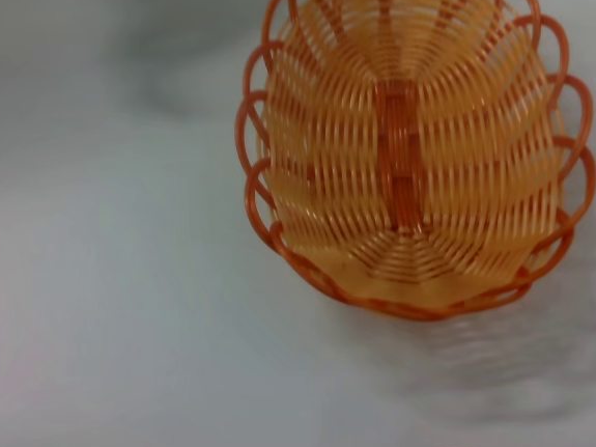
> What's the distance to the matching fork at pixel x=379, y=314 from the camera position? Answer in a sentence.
There isn't a matching fork in this view.
> distance camera the orange openwork basket at pixel x=414, y=135
Answer in a sentence.
It's 269 mm away.
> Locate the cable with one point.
I don't see any cable in this image.
